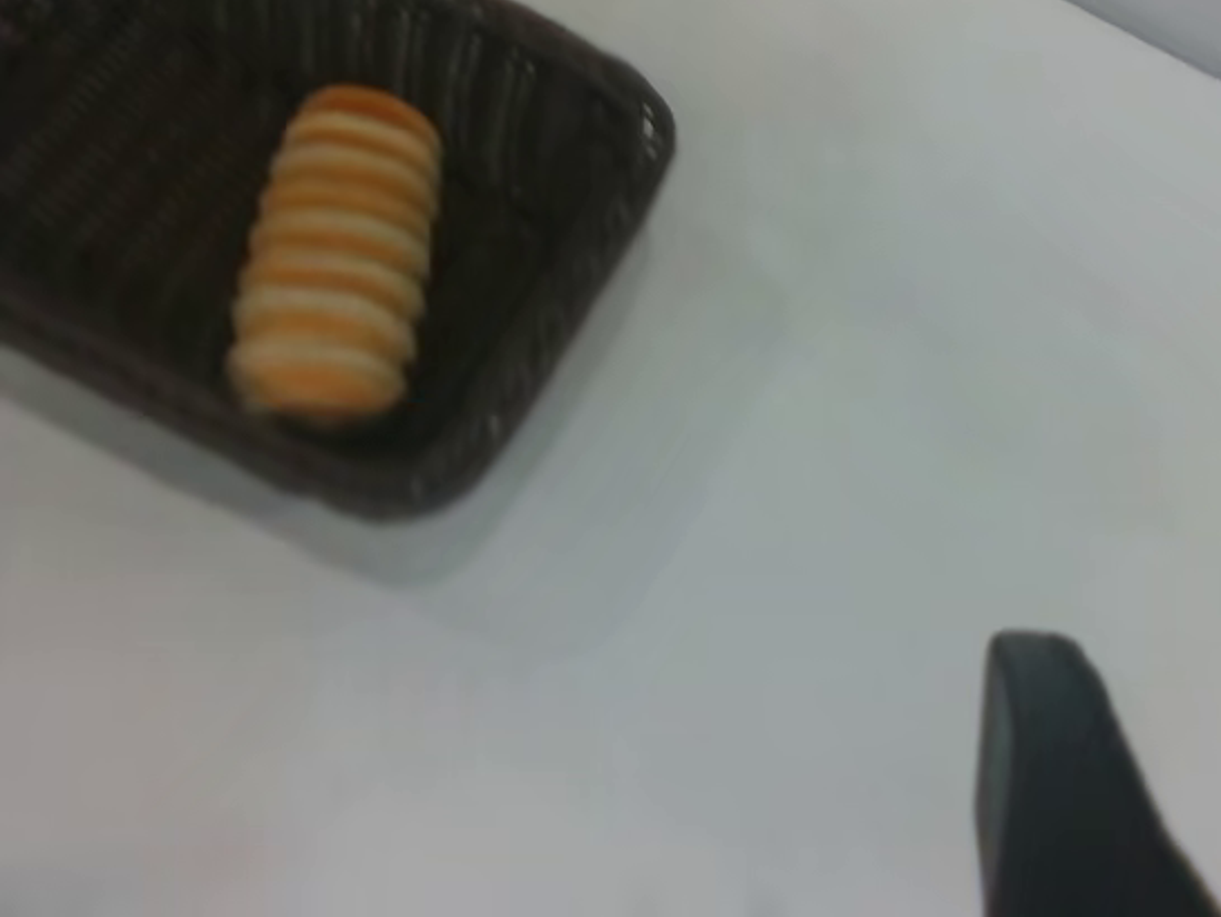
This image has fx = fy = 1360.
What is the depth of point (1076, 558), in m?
0.568
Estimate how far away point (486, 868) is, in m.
0.479
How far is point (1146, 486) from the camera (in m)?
0.587
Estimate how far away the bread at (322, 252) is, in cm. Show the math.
Physical span ≈ 6.4 cm
Opposite edges: (251, 241), (426, 270)
Apparent span = √((426 - 251)² + (270 - 241)²) = 177 px
Depth = focal length × physical span / apparent span = 1360 × 6.4 / 177 = 49.2 cm
